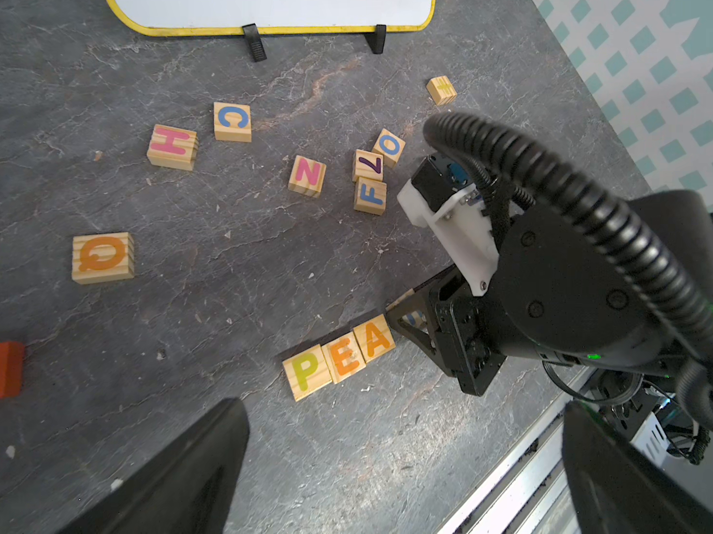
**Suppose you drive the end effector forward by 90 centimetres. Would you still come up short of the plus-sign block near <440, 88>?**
nope

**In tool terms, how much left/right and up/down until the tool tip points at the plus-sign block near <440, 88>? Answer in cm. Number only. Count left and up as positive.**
(-5.2, 5.7)

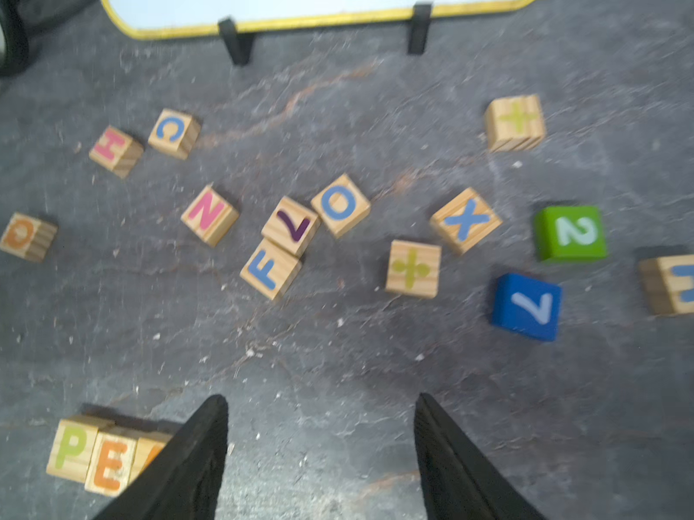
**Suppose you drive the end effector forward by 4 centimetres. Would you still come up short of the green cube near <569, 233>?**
yep

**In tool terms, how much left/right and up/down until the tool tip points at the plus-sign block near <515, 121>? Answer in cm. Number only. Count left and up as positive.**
(-12.9, 7.3)

